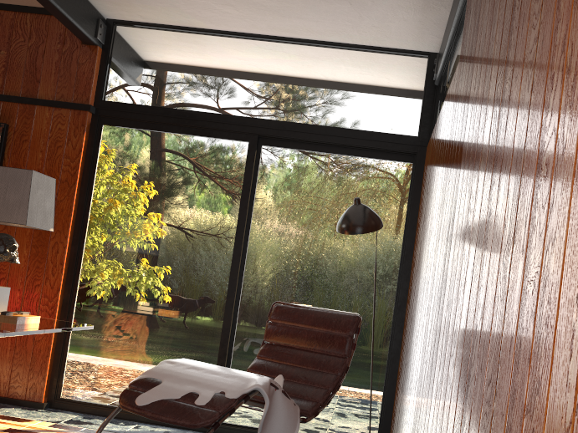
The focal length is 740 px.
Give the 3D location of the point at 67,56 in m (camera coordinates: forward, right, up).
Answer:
(4.94, -1.45, 1.05)

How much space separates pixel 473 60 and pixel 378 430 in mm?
2826

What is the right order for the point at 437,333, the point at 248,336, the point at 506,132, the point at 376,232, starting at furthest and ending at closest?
the point at 248,336
the point at 376,232
the point at 437,333
the point at 506,132

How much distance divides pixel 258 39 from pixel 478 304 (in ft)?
11.9

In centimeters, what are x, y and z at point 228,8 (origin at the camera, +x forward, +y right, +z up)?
(451, -36, 124)

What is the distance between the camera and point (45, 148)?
4876mm

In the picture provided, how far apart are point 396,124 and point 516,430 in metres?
3.81

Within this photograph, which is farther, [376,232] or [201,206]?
[201,206]

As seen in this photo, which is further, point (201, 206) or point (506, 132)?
point (201, 206)

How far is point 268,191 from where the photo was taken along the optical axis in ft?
15.8

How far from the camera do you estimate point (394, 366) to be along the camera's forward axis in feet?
14.9

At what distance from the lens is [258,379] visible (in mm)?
3260

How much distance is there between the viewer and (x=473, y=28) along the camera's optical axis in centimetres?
256

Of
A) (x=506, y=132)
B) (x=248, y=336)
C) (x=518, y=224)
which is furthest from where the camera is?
(x=248, y=336)

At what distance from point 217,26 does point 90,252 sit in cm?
168

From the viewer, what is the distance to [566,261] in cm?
90

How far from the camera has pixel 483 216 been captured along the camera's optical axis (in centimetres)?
169

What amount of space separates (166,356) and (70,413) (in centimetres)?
69

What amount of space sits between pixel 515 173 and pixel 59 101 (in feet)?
13.4

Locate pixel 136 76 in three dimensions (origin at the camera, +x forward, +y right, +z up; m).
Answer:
(4.95, -1.00, 0.92)

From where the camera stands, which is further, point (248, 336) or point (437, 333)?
point (248, 336)

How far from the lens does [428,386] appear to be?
8.00ft

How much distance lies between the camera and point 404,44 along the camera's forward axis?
15.4 ft
